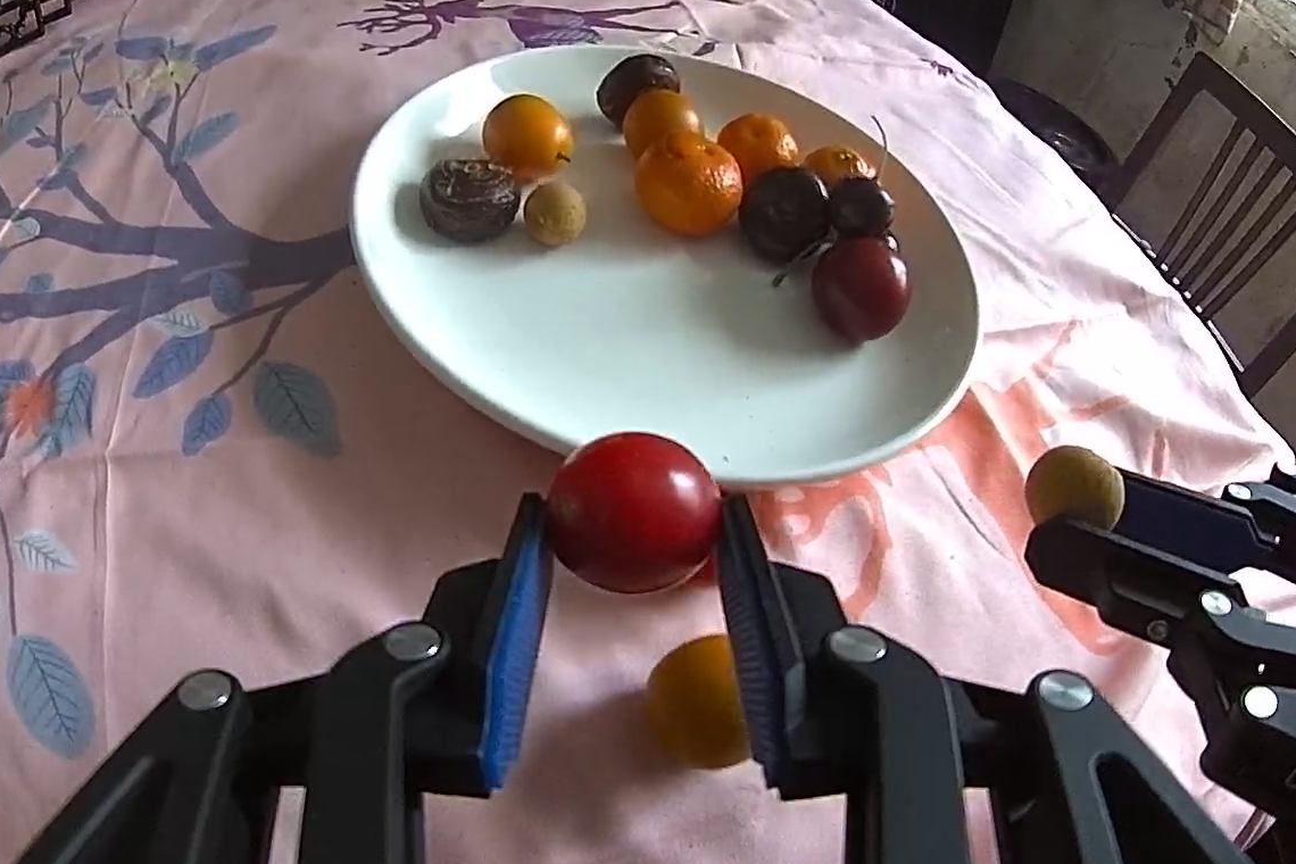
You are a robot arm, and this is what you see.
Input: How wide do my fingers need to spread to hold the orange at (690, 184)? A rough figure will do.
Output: 4 cm
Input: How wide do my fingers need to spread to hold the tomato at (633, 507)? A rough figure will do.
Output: 3 cm
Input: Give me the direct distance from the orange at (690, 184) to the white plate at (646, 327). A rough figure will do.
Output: 6 cm
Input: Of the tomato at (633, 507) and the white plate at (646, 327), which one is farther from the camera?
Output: the white plate
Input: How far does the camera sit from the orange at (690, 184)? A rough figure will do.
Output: 27 cm
